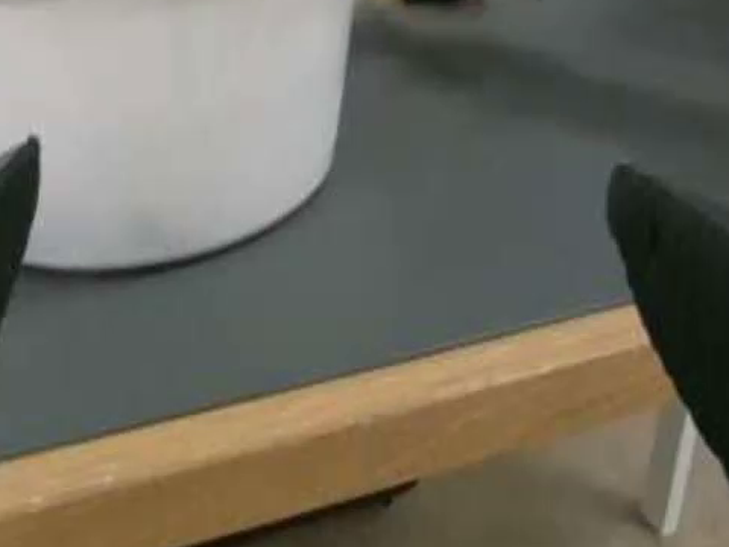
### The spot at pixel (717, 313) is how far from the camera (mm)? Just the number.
110

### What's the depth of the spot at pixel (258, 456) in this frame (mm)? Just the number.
246

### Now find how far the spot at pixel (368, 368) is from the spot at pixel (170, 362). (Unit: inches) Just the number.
2.8

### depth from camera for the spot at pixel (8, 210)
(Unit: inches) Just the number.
4.5

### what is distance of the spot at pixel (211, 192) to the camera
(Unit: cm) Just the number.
30.0

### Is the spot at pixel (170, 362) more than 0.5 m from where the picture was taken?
Nope

